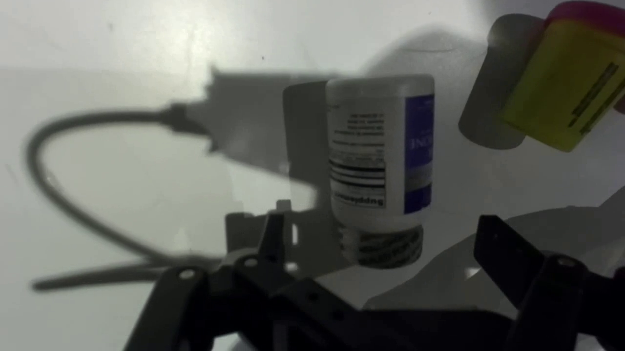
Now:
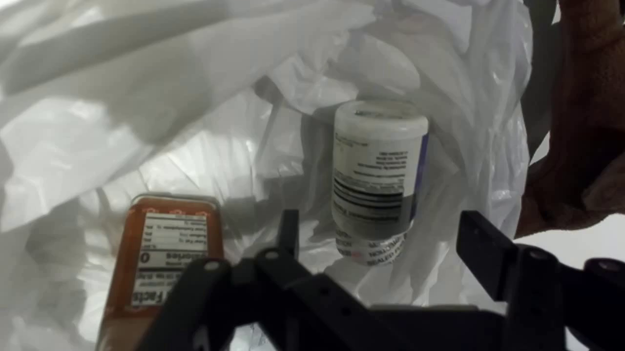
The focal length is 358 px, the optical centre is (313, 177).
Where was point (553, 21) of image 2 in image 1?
out of view
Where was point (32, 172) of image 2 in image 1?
out of view
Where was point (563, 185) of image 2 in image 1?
out of view
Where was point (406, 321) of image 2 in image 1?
on the gripper
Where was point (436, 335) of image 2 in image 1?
on the gripper
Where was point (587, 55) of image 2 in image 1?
out of view
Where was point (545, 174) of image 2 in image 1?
out of view
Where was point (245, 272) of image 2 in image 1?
on the gripper
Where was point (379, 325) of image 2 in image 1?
on the gripper
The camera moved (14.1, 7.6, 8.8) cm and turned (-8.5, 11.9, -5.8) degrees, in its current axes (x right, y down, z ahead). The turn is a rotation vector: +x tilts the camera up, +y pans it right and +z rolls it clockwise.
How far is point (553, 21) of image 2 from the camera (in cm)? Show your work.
In image 1: out of view, so can't triangulate
Depth: about 20.3 cm
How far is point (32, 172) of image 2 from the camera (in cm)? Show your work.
In image 1: out of view, so can't triangulate
Depth: about 10.9 cm
